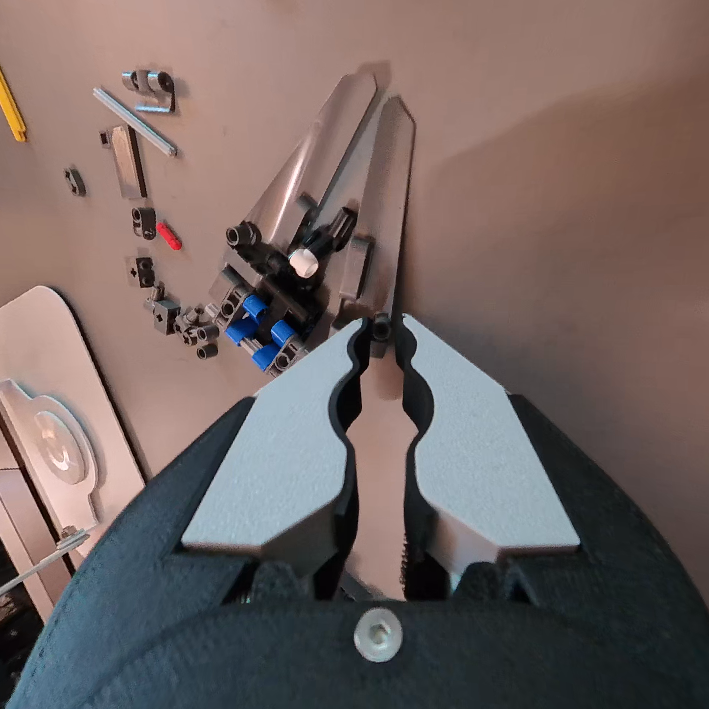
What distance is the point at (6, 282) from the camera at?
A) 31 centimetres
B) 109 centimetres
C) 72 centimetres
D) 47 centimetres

A) 31 centimetres

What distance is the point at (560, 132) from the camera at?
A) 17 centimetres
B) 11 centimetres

B) 11 centimetres

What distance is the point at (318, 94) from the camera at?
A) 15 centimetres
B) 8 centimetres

A) 15 centimetres

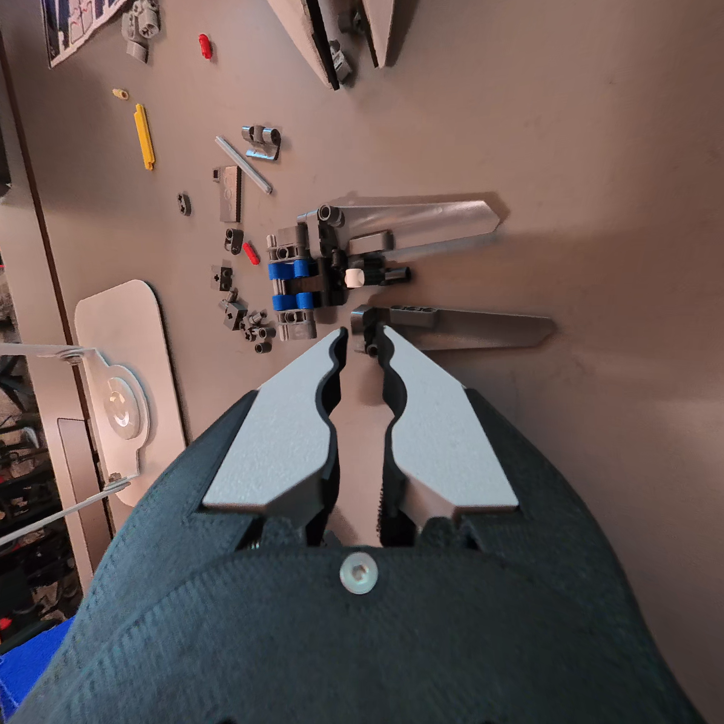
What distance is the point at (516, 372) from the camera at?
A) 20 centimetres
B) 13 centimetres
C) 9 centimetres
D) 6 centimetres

B) 13 centimetres

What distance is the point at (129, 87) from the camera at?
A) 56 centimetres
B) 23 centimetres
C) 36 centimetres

B) 23 centimetres

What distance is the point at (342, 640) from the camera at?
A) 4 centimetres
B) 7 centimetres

A) 4 centimetres

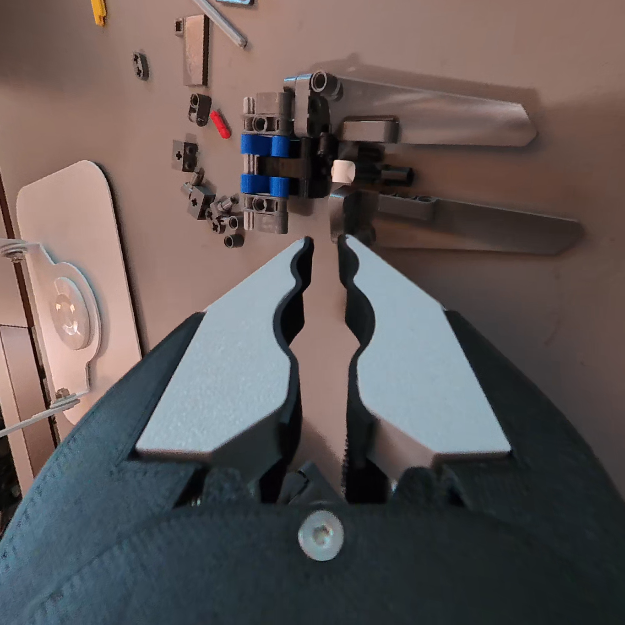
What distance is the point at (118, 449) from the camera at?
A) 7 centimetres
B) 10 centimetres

A) 7 centimetres

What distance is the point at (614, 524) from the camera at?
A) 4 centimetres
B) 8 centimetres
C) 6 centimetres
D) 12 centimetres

C) 6 centimetres

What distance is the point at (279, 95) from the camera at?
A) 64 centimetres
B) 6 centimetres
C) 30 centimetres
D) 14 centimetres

D) 14 centimetres

